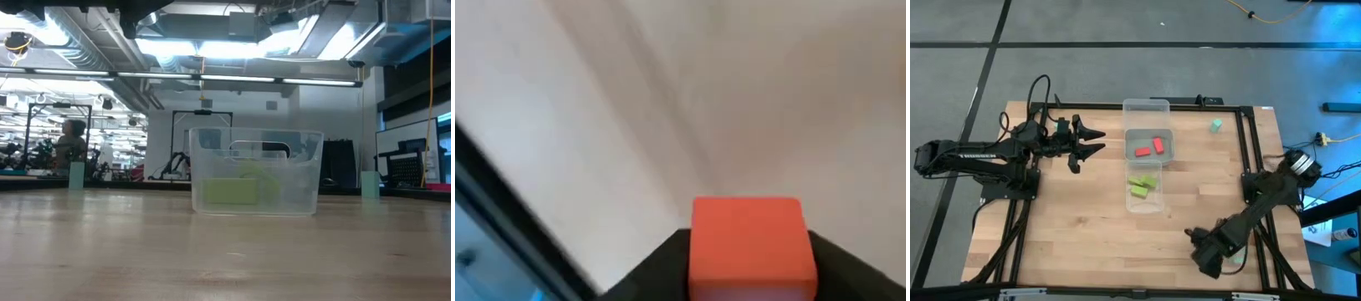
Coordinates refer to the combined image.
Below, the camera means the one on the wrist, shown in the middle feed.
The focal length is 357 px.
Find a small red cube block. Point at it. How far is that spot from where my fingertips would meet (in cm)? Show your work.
Where the fingertips would meet: pixel (747, 244), depth ≈ 10.9 cm
Small red cube block: pixel (751, 263), depth ≈ 8.4 cm
Forward = object depth − fingertip depth = 8.4 − 10.9 = -2.5 cm
Right of the fingertips ≈ -0.1 cm
Down from the fingertips ≈ 0.0 cm
Total distance = √(forward² + right² + down²) = √((-2.5)² + (-0.1)² + 0.0²) = 2.5 cm
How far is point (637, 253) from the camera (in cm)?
17.4
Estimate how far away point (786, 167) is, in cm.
14.2
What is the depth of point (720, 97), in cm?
13.2
